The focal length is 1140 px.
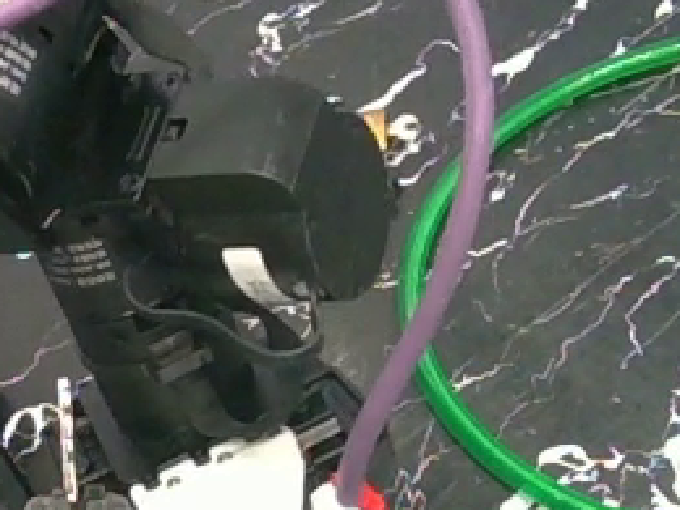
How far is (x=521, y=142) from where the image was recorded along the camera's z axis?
0.631 meters

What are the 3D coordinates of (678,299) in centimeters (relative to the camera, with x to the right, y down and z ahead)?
(15.2, 2.3, 56.8)

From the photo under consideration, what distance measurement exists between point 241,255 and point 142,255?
38mm

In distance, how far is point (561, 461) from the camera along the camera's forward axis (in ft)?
1.750

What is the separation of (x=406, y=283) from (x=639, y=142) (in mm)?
136

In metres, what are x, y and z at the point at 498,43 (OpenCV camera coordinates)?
(0.082, -0.114, 0.670)

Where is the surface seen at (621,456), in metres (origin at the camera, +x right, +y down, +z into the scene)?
(0.121, 0.090, 0.531)

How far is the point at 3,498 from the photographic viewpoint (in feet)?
1.877

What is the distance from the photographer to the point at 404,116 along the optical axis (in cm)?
65.6

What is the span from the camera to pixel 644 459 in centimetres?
52.9

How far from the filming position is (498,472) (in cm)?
53.1

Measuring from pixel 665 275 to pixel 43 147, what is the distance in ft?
1.146

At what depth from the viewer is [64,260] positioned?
0.357m

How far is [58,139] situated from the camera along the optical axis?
0.326 metres

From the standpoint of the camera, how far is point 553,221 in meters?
0.601

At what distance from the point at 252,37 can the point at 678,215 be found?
0.883 ft

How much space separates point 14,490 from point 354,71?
0.306 metres

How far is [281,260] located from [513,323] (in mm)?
262
